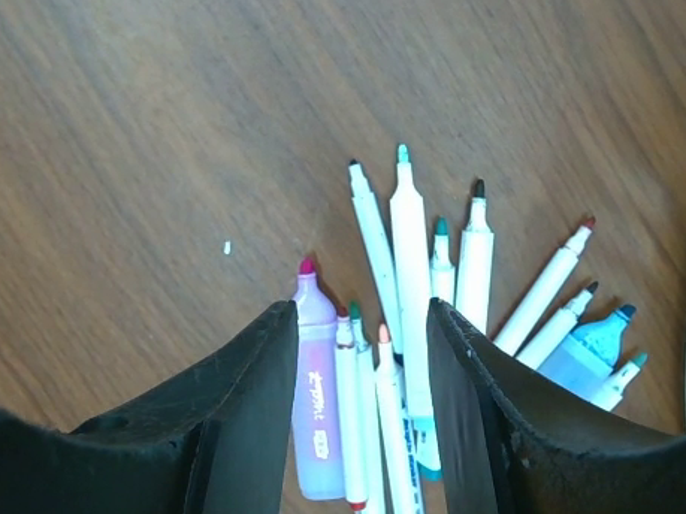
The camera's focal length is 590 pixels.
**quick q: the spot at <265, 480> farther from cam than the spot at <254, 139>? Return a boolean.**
false

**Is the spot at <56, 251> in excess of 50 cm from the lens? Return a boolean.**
false

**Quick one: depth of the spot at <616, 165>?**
22.9 cm

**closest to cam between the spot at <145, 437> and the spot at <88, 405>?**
the spot at <145, 437>

